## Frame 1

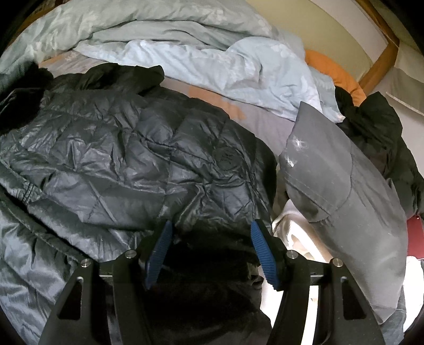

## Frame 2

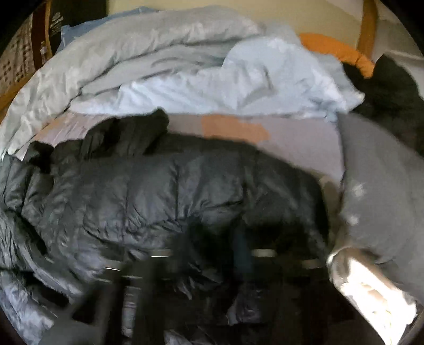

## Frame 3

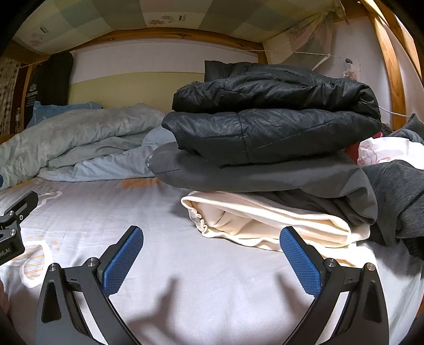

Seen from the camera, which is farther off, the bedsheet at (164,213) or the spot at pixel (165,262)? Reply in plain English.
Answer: It would be the bedsheet at (164,213).
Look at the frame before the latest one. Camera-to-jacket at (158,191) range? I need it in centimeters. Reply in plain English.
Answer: Somewhere near 14.3 cm.
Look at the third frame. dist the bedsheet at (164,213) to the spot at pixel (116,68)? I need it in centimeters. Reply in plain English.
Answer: I get 109.8 cm.
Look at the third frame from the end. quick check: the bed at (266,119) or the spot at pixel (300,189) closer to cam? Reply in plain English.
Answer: The spot at pixel (300,189) is nearer.
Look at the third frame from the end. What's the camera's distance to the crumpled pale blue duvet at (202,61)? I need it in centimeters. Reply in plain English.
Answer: Close to 30.7 cm.
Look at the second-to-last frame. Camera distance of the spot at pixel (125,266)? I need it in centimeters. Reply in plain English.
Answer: Estimated at 7.2 cm.
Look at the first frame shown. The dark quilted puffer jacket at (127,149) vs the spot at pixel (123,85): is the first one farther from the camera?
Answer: No
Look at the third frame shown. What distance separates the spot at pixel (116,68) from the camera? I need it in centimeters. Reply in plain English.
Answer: Roughly 80.6 cm.
